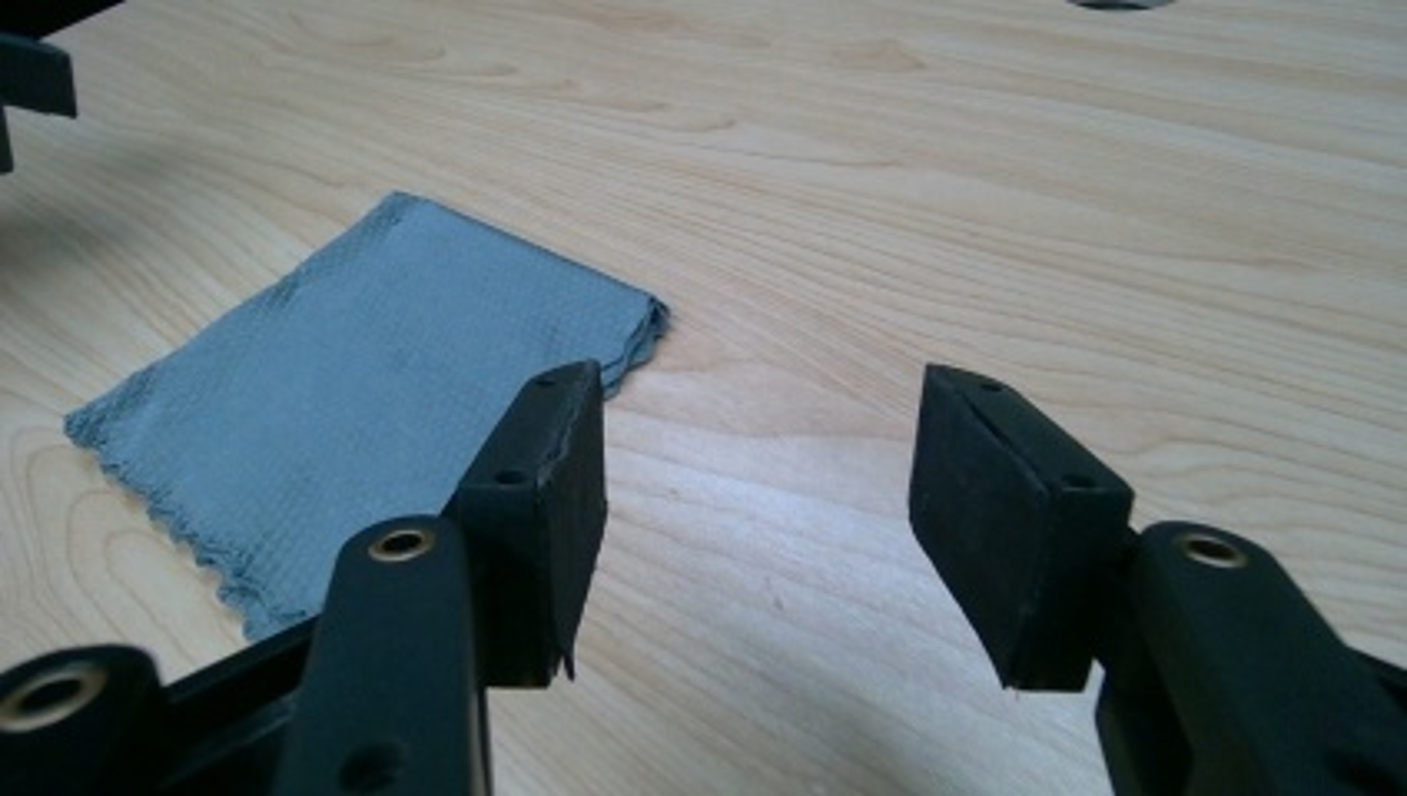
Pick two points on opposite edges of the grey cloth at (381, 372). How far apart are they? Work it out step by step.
Real size ≈ 12.4 cm
Endpoints: (170, 531), (542, 252)
Apparent size = √((542 - 170)² + (531 - 252)²) = 465 px
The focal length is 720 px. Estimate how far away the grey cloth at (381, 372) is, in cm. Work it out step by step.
Distance from the camera = focal length · real size / apparent size = 720 · 12.4 / 465 = 19.2 cm
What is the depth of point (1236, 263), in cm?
18.8
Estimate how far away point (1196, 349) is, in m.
0.172
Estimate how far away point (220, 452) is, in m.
0.196
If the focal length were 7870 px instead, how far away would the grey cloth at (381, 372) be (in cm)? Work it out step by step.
Distance from the camera = focal length · real size / apparent size = 7870 · 12.4 / 465 = 209.9 cm
